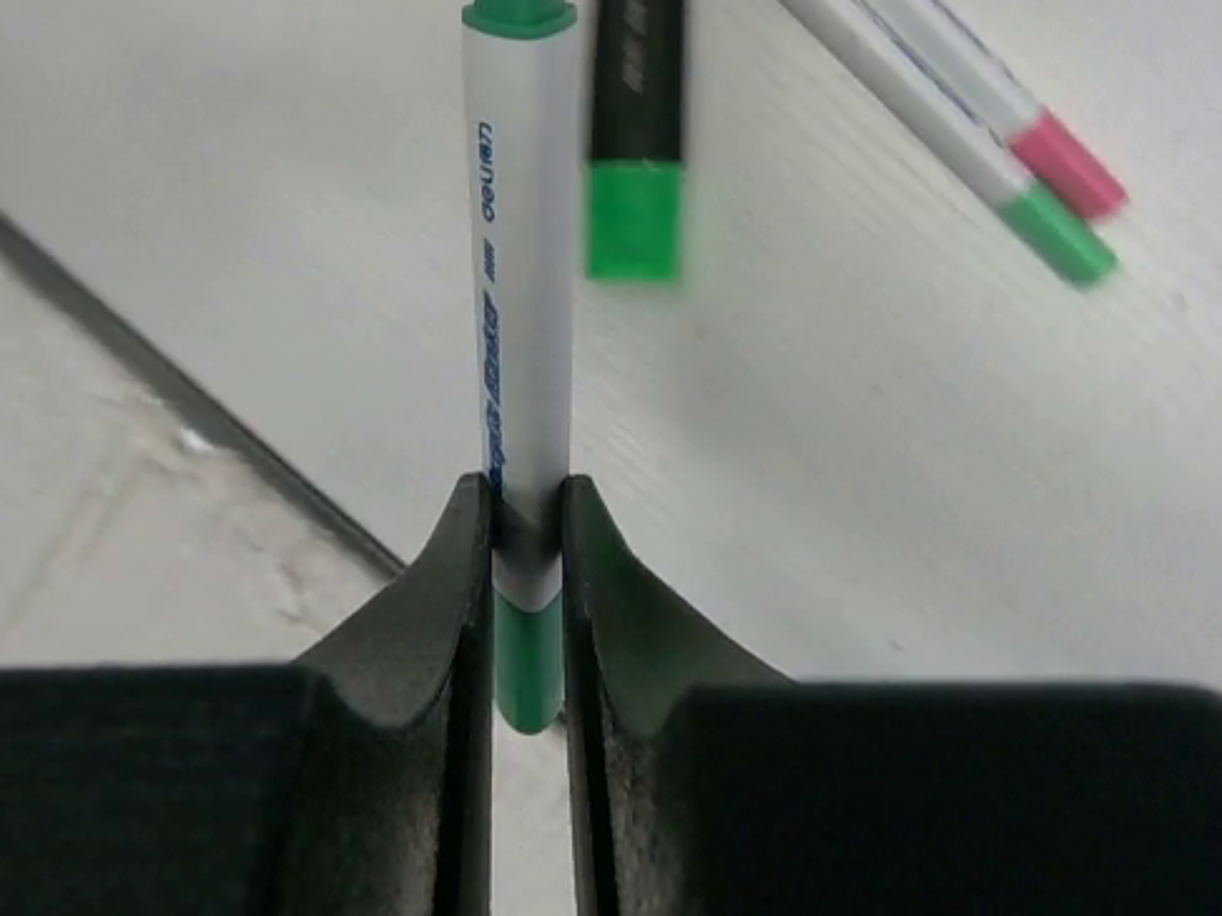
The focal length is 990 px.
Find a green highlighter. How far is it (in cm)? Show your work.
Pixel: (636, 111)
Edge pixels: (594, 84), (684, 85)
Size in pixels = √((684 - 594)² + (85 - 84)²) = 90 px
Actual size ≈ 2.4 cm
Depth = focal length · actual size / size in pixels = 990 · 2.4 / 90 = 26.4 cm
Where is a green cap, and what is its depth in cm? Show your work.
Pixel: (1070, 249)
Edge pixels: (1020, 198), (1100, 278)
Size in pixels = √((1100 - 1020)² + (278 - 198)²) = 113 px
Actual size ≈ 2.9 cm
Depth = focal length · actual size / size in pixels = 990 · 2.9 / 113 = 25.4 cm
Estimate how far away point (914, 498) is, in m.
0.273
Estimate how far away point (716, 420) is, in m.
0.282
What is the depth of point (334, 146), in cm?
29.5
